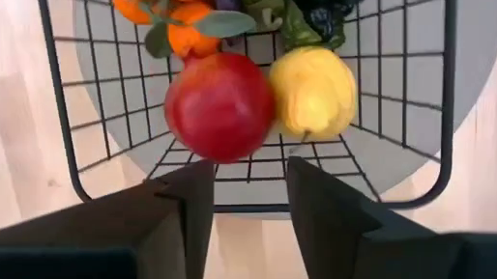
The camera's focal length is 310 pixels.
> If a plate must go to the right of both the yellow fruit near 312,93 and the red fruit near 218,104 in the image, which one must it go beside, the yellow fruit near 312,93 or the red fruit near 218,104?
The yellow fruit
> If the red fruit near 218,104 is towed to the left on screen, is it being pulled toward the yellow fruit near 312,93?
No
